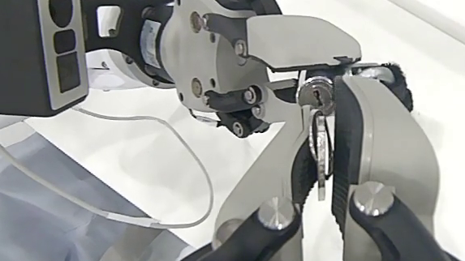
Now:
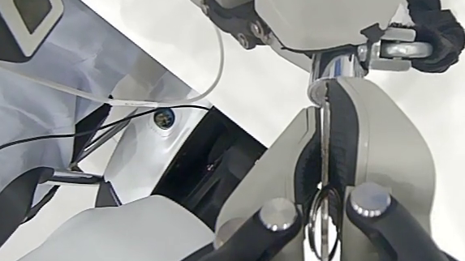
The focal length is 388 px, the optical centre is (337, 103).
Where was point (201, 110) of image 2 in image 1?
out of view
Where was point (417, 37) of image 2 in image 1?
moved
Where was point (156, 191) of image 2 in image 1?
out of view
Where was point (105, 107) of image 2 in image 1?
out of view
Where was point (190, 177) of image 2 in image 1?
out of view
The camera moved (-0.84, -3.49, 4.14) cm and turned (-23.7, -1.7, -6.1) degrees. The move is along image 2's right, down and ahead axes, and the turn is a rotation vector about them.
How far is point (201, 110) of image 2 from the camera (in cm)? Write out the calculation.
Same point in image 1: out of view, so can't triangulate
Depth by eye ≈ 76.4 cm
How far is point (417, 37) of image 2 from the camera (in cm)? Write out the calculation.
Same point in image 1: it moved, so can't triangulate
Depth by eye ≈ 15.2 cm
